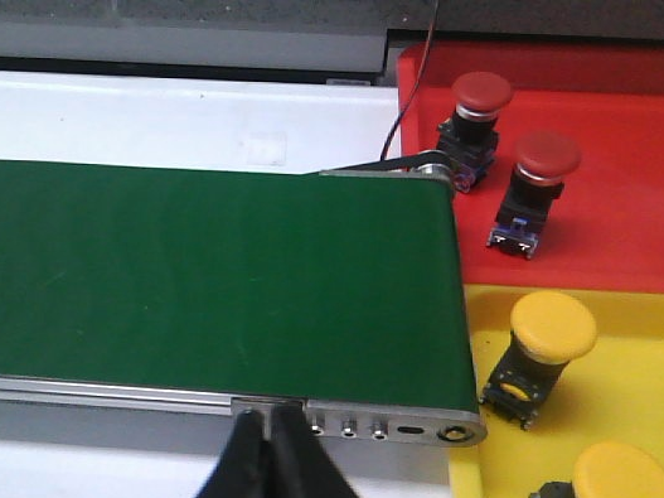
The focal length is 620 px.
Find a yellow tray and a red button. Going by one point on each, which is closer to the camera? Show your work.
Yellow tray: at (611, 393), depth ≈ 35.0 cm
Red button: at (483, 91), depth ≈ 39.9 cm
Comparison: 35.0 < 39.9
Closer: yellow tray
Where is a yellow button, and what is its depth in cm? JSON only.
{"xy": [623, 486], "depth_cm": 24.2}
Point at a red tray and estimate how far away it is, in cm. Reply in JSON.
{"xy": [602, 95], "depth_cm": 51.5}
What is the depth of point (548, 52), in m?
0.494
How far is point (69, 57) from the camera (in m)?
0.563
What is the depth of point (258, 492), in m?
0.086
